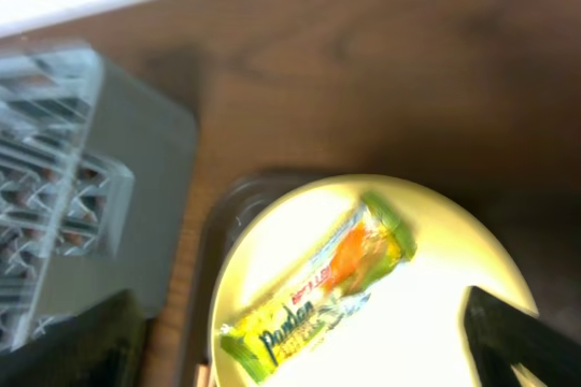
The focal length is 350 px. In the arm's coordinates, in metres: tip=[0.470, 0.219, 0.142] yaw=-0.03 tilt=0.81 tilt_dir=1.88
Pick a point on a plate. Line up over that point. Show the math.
Plate: at (396, 345)
Going straight down, the gripper lands at: (367, 313)
Gap right in the image ≈ 0.017 m
Gap up in the image ≈ -0.019 m
Image right, in the arm's axes = (cos(yaw), sin(yaw)) = (cos(-0.03), sin(-0.03)) = (1.000, -0.030)
Image up, in the arm's axes = (-sin(yaw), cos(yaw)) = (0.030, 1.000)
Move = gap right × image right + gap up × image up = 0.017 × (1.000, -0.030) + (-0.019) × (0.030, 1.000) = (0.016, -0.020) m
Goal = tip + move = (0.470, 0.219) + (0.016, -0.020) = (0.486, 0.199) m
Distance to move = √(0.016² + (-0.020)²) = 0.026 m
Already lined up (within 0.02 m)? 0.026 ≥ 0.02, so no
